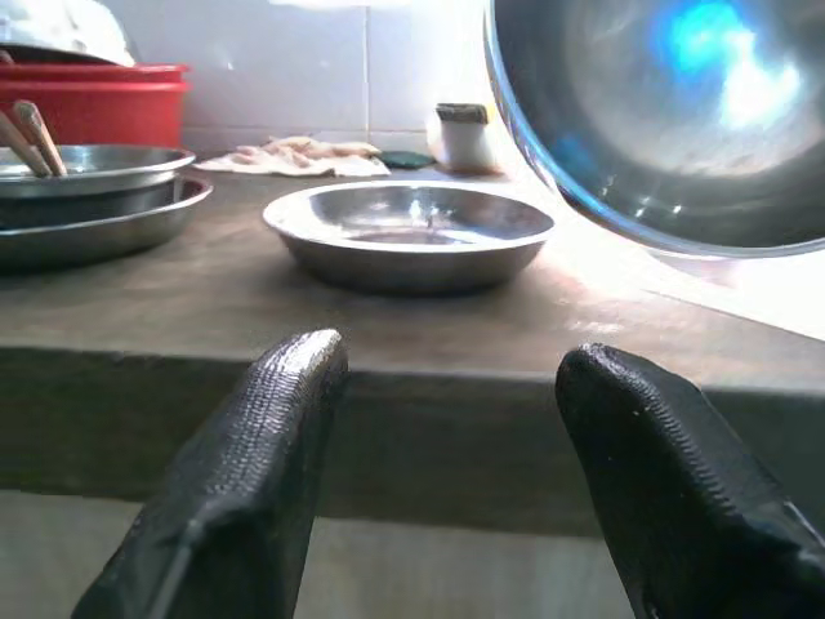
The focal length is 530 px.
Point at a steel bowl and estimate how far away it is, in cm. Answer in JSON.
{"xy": [426, 232], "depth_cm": 35.0}
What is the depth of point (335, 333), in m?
0.10
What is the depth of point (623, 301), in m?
0.26
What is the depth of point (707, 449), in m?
0.06
